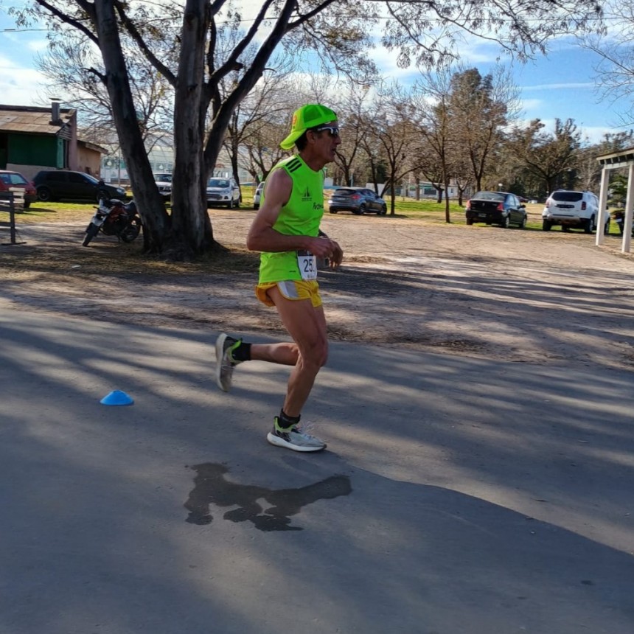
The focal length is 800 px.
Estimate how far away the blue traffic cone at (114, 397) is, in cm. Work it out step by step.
Endpoints: (100, 400), (133, 399)
Physical size ≈ 22.1 cm
Size in the image = √((133 - 100)² + (400 - 399)²) = 33 px
Depth = focal length × physical size / size in the image = 800 × 22.1 / 33 = 535.8 cm
